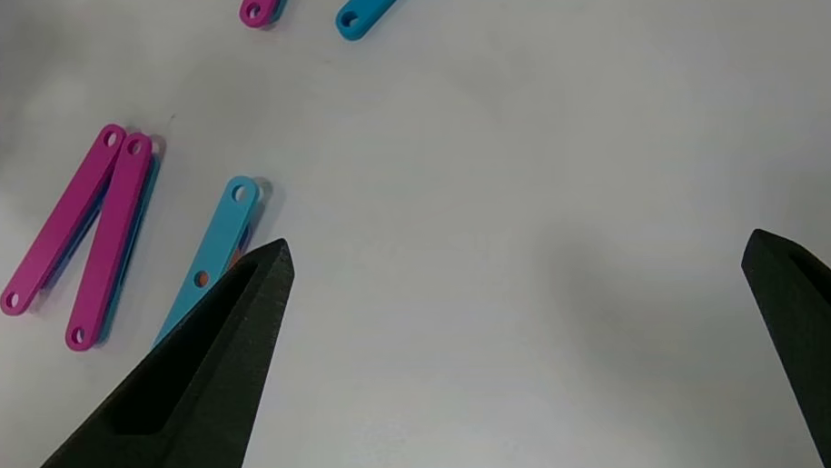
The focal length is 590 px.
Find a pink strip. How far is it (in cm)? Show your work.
Pixel: (94, 169)
Edges: (8, 314), (121, 128)
Size in the image = √((121 − 8)² + (314 − 128)²) = 218 px
True size ≈ 12.9 cm
Distance from the camera = focal length × true size ÷ size in the image = 590 × 12.9 ÷ 218 = 34.9 cm
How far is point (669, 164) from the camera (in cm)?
27.0
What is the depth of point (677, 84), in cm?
27.6
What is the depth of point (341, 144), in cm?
31.9
